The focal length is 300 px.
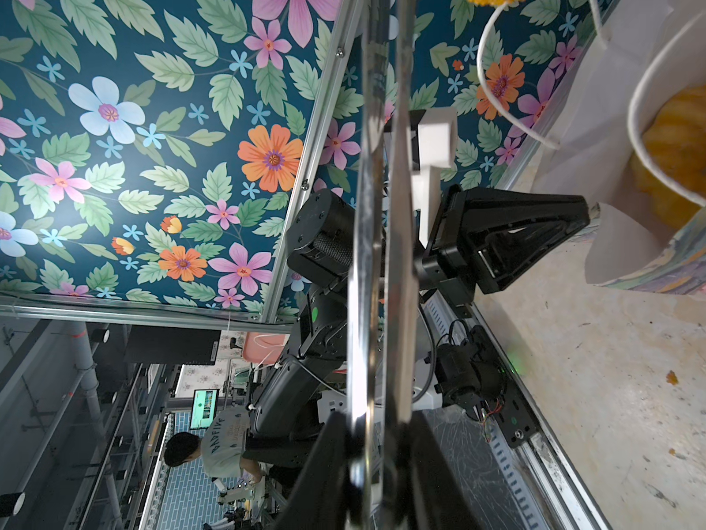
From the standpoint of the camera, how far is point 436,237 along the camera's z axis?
0.219 meters

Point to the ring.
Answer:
(689, 138)

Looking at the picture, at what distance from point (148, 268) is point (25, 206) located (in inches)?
7.64

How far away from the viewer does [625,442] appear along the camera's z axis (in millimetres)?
353

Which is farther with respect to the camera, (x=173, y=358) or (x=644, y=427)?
(x=173, y=358)

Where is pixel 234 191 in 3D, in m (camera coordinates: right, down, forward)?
(-0.218, -0.128, 0.564)

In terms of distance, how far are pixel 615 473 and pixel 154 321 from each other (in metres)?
0.856

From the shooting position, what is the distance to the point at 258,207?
0.592m

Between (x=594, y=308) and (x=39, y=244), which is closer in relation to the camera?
(x=594, y=308)

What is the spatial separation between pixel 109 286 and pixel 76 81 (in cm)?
37.0

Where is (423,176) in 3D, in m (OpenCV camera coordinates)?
(0.050, -0.058, 0.203)

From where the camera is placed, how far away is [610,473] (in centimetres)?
36.4

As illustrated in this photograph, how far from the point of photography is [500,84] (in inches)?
20.40

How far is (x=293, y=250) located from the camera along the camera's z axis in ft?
0.815

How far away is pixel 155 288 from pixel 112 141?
0.296 meters

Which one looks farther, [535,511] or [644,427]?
[535,511]

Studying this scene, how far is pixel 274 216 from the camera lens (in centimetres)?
60.9

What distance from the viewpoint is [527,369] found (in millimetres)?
489
